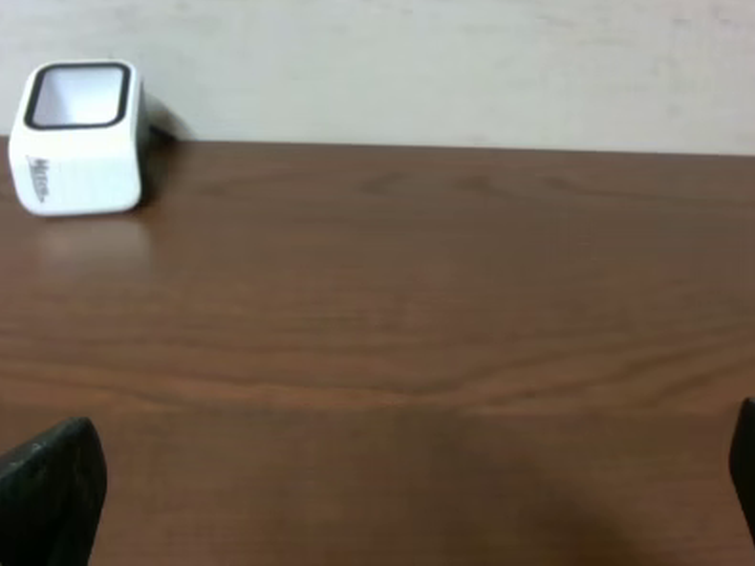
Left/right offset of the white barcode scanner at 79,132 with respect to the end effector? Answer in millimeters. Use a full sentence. The off-center distance of the white barcode scanner at 79,132 from the gripper centerline is 242 mm left.
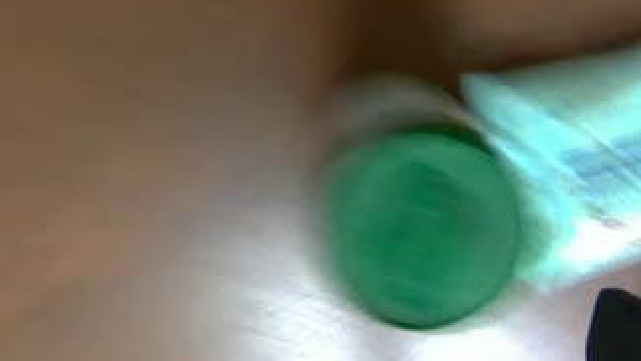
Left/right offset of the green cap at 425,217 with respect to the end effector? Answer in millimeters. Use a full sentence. The off-center distance of the green cap at 425,217 from the gripper centerline is 53 mm right.
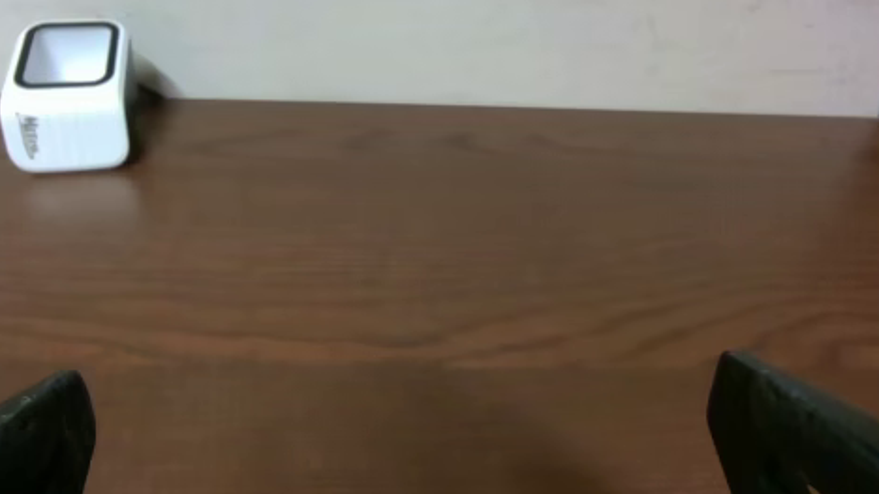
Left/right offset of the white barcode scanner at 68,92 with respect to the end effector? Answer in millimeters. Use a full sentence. The off-center distance of the white barcode scanner at 68,92 from the gripper centerline is 243 mm left.
